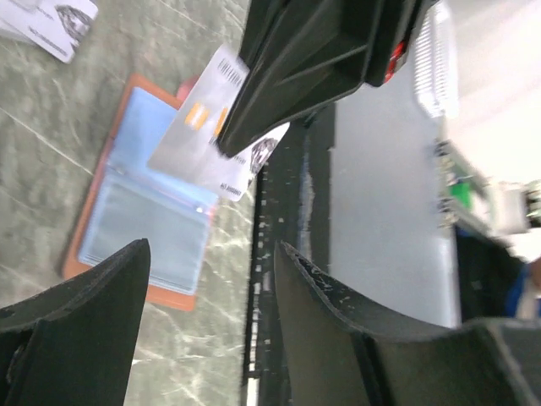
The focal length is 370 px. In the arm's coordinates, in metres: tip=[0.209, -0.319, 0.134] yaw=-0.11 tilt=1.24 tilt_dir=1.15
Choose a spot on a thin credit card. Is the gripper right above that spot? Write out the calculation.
Thin credit card: pixel (188, 156)
Spot straight below the gripper: (90, 263)
Error right in the image ~ -0.006 m (as if seen from straight overhead; perspective puts the point's pixel right of the landing spot)
Error up in the image ~ 0.042 m
Image right, in the arm's axes = (cos(yaw), sin(yaw)) = (cos(-0.11), sin(-0.11)) = (0.994, -0.110)
Image up, in the arm's axes = (-sin(yaw), cos(yaw)) = (0.110, 0.994)
Move = error right * image right + error up * image up = -0.006 * (0.994, -0.110) + 0.042 * (0.110, 0.994) = (-0.001, 0.042) m
New position = tip + move = (0.209, -0.319) + (-0.001, 0.042) = (0.208, -0.277) m
Distance to move = sqrt((-0.001)**2 + 0.042**2) = 0.042 m
Lined up (within 0.02 m)? 0.042 >= 0.02, so no
